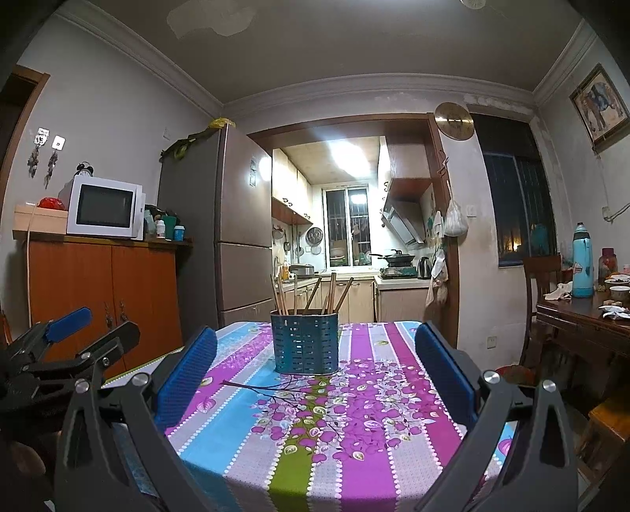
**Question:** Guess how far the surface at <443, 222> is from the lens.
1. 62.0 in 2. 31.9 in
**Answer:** 1. 62.0 in

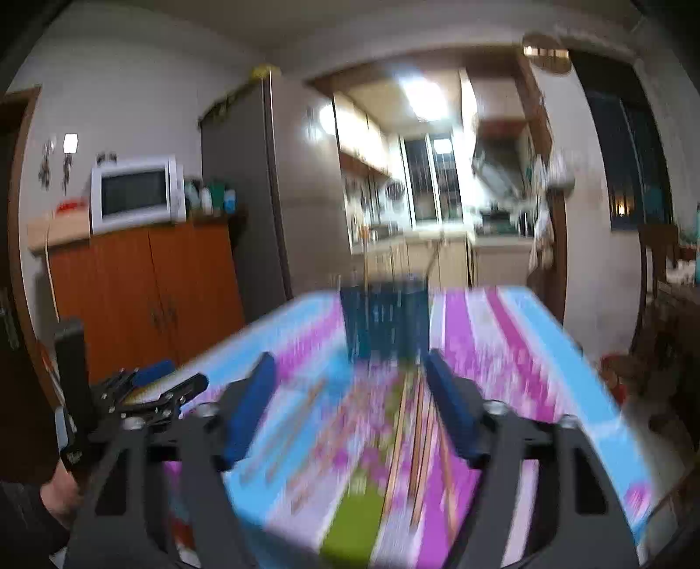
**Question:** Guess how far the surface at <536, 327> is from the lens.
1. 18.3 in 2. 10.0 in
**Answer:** 1. 18.3 in

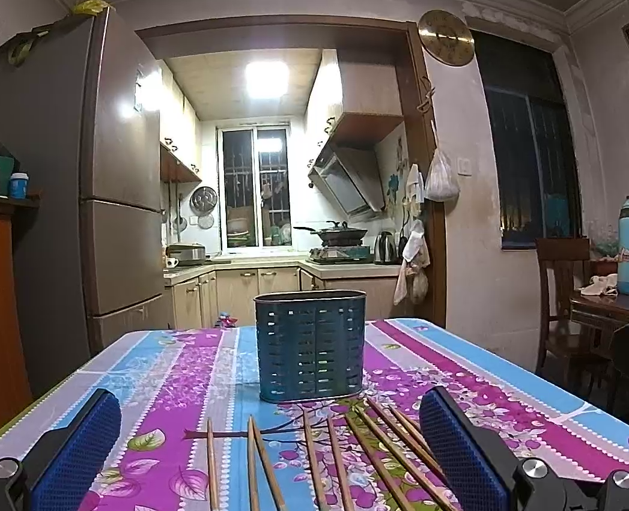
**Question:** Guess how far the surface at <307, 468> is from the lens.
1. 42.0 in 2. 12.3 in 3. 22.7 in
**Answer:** 2. 12.3 in

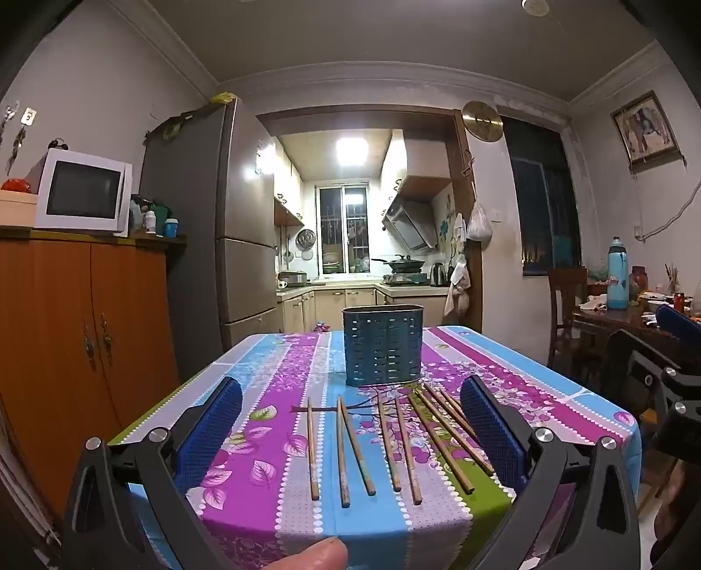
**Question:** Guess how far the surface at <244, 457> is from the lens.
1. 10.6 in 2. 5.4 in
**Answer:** 1. 10.6 in

